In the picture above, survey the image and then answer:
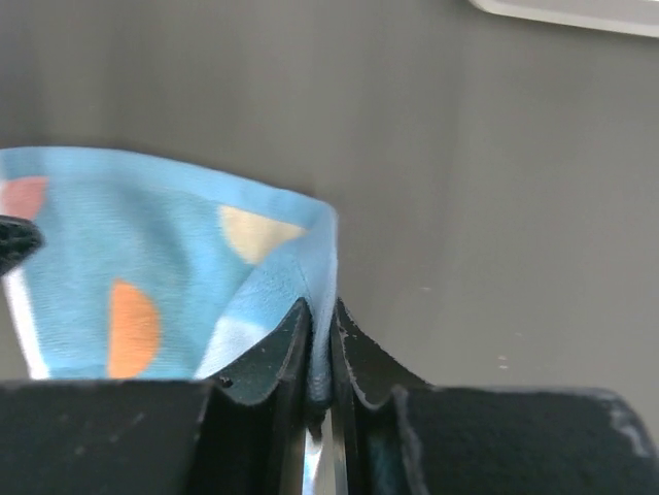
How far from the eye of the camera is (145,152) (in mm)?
182

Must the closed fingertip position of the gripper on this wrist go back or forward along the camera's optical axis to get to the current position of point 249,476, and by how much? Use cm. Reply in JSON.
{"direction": "back", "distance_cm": 10.0}

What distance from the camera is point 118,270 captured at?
0.18 meters

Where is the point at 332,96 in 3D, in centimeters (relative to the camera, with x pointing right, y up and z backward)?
(0.1, 7.0, -18.3)

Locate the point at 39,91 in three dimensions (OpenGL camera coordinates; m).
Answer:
(-0.128, 0.070, -0.176)

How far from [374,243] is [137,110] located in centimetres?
12.4

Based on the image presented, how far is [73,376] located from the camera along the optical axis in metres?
0.19

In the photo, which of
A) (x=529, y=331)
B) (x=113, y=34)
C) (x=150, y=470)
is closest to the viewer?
(x=150, y=470)

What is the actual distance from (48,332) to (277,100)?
152 mm

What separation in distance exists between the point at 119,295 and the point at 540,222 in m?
0.20

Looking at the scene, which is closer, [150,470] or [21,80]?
[150,470]

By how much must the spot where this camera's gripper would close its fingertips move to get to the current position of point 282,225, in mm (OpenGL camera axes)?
(-18, 32, -38)

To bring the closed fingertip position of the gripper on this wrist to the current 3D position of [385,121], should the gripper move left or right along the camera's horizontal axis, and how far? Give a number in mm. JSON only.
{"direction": "right", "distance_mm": 30}

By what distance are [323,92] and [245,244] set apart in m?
0.08

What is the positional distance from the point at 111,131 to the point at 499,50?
0.592ft

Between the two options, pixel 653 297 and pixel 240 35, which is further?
pixel 653 297

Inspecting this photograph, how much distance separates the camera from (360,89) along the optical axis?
18.3 cm

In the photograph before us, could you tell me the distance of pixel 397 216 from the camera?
0.632 ft

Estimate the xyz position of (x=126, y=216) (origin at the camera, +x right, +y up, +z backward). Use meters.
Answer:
(-0.092, 0.016, -0.182)

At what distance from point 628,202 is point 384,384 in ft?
0.63

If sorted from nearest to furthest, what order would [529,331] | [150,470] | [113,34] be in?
[150,470], [113,34], [529,331]

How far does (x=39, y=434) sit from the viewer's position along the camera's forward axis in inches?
1.21

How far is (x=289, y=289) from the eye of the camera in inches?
6.68

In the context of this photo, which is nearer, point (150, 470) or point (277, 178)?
point (150, 470)

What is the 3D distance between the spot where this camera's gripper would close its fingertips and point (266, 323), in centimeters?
3.6

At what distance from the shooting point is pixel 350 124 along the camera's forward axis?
0.608 ft

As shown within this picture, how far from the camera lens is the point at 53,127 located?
0.18 m
